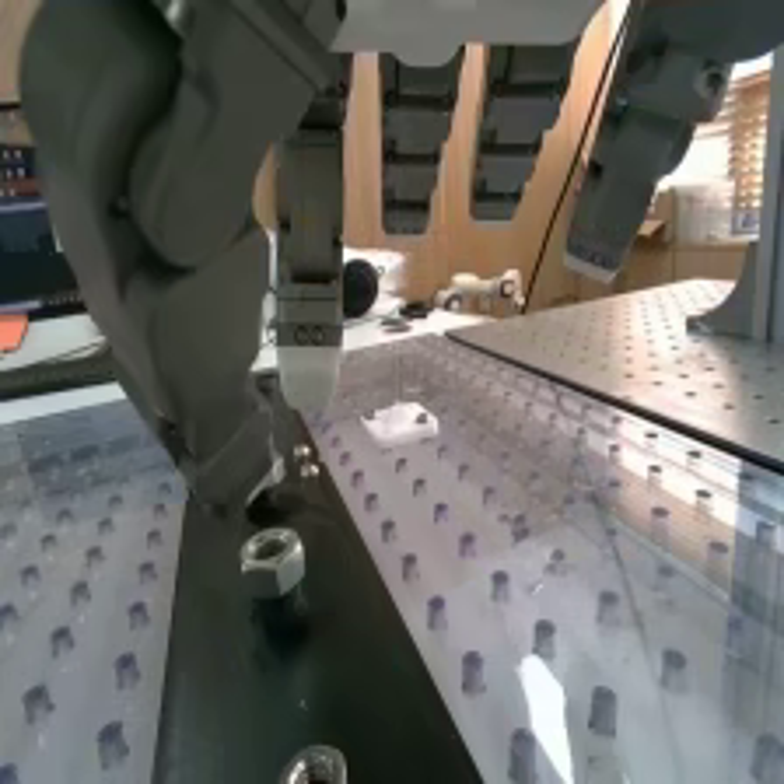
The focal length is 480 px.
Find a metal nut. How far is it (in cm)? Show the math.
Location: (274, 558)
Endpoints: (243, 563), (302, 563)
Size in the image = 302 - 243 = 59 px
True size: about 1.8 cm
Distance = focal length * true size / size in the image = 480 * 1.8 / 59 = 14.6 cm
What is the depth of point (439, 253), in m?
2.84
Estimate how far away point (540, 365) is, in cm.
39.1
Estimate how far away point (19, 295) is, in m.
0.96
